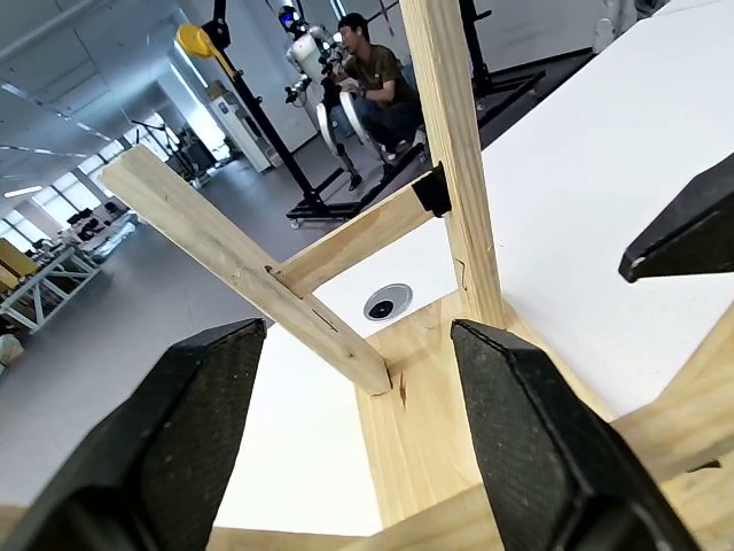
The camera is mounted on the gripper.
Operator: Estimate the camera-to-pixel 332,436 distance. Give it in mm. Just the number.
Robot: 246
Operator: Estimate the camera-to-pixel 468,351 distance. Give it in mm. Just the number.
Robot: 89
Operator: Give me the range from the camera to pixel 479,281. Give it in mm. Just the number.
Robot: 221
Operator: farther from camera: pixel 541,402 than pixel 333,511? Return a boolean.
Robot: false
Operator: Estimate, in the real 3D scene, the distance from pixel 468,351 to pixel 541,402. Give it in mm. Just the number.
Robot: 29
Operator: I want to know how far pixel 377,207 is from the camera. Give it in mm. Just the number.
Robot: 194
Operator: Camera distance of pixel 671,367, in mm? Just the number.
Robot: 176
